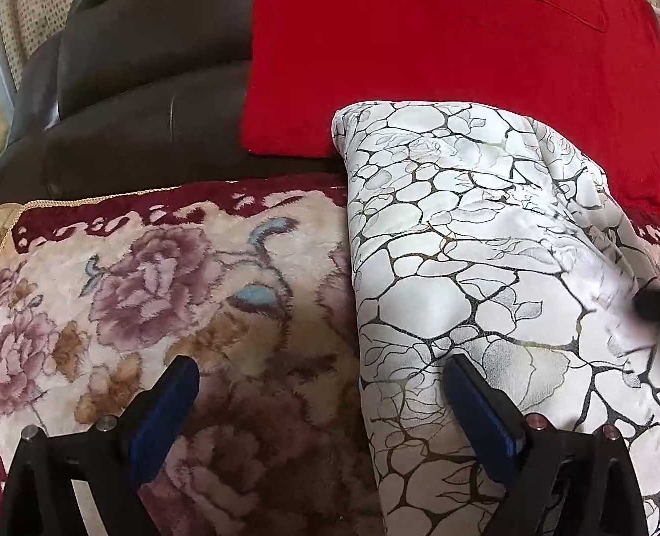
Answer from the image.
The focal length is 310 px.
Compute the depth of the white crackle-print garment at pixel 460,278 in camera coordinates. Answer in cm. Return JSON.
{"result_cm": 12.9}
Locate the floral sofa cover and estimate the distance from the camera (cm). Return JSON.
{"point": [129, 288], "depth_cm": 22.6}
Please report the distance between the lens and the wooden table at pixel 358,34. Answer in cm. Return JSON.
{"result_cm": null}
